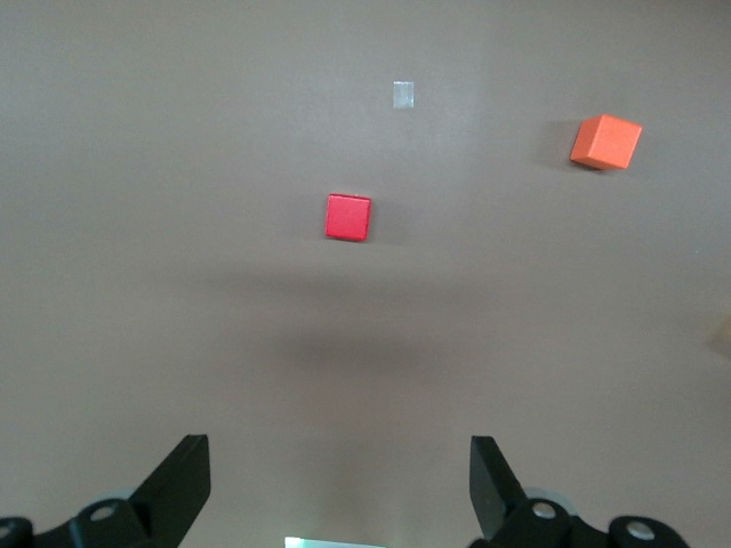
what is distance between the surface at (136,420) and the surface at (515,505)
~64.4 centimeters.
Which sits closer to the camera, the surface at (474,95) or the surface at (515,505), in this frame?
The surface at (515,505).
Tell me how far into the scene the surface at (136,420) sits, measured from the camera.
~62.2 centimeters.
What is the depth value of the surface at (133,530)?
~9.7 centimeters.
Please report the distance between the lens and the surface at (201,327).
~59.2 centimeters.
What's the camera's distance to the surface at (263,264)?
~57.3 centimeters.
What's the camera depth reading for the surface at (167,41)?
~51.5 centimeters.
